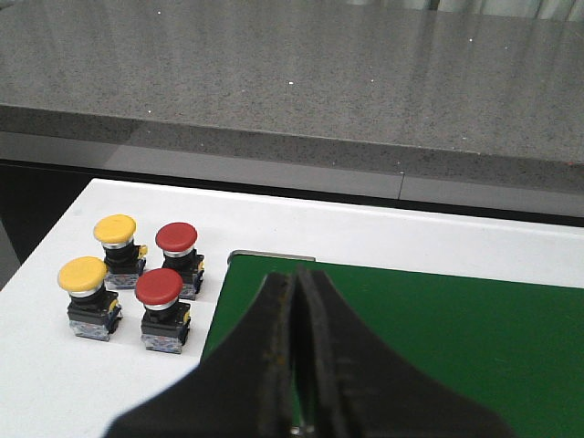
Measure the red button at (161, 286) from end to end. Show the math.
Real size: about 3.6 cm
Opposite edges: (136, 286), (182, 286)
Size in pixels = 182 - 136 = 46 px
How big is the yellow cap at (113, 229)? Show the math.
Real size: about 3.7 cm
Opposite edges: (94, 229), (135, 229)
Size in pixels = 135 - 94 = 41 px
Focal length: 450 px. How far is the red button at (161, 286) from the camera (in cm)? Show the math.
Distance from the camera = focal length * real size / size in pixels = 450 * 3.6 / 46 = 35.2 cm
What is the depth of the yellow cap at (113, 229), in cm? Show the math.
Distance from the camera = focal length * real size / size in pixels = 450 * 3.7 / 41 = 40.6 cm
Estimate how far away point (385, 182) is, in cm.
56.8
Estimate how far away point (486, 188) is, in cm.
55.7
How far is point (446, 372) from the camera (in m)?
0.32
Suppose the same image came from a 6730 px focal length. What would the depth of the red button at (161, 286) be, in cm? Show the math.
Distance from the camera = focal length * real size / size in pixels = 6730 * 3.6 / 46 = 526.7 cm
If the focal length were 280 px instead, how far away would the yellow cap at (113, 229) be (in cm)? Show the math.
Distance from the camera = focal length * real size / size in pixels = 280 * 3.7 / 41 = 25.3 cm
